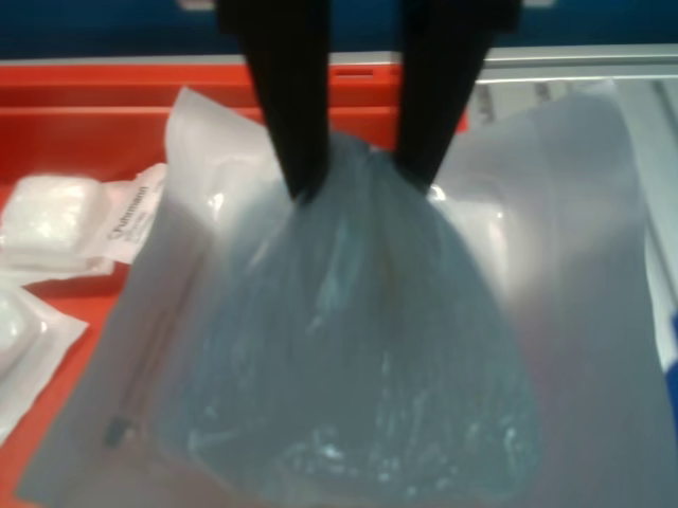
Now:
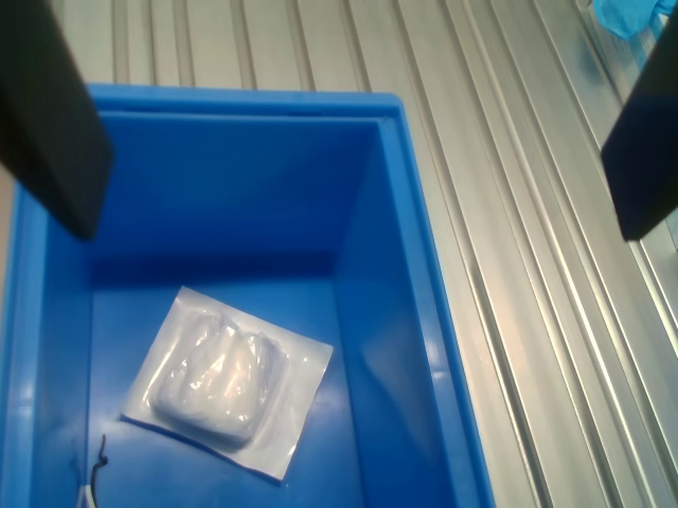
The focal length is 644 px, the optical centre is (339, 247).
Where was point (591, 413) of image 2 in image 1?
out of view
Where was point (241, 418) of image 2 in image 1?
out of view
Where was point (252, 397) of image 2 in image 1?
out of view
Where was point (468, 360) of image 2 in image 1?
out of view
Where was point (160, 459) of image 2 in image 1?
out of view
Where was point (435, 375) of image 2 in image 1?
out of view
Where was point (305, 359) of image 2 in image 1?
out of view
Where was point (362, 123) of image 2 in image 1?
out of view
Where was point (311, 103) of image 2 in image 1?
out of view
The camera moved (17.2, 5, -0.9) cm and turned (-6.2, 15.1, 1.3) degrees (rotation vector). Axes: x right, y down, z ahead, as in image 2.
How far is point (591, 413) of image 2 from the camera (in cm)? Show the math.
In image 1: out of view, so can't triangulate
Depth ≈ 36.5 cm
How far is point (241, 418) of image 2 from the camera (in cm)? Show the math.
In image 1: out of view, so can't triangulate
Depth ≈ 29.6 cm
